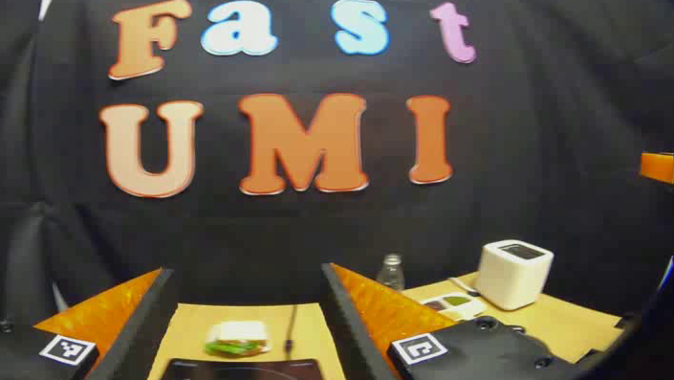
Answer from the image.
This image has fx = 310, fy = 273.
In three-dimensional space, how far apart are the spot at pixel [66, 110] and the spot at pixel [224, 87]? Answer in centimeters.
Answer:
53.4 cm.
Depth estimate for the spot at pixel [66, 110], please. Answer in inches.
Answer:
25.2 in.
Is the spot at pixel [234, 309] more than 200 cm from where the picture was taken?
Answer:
No.
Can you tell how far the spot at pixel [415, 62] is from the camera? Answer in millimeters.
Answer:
943 mm.
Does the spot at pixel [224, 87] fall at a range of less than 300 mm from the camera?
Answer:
No.
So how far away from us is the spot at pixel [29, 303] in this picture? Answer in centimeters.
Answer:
47.8 cm.
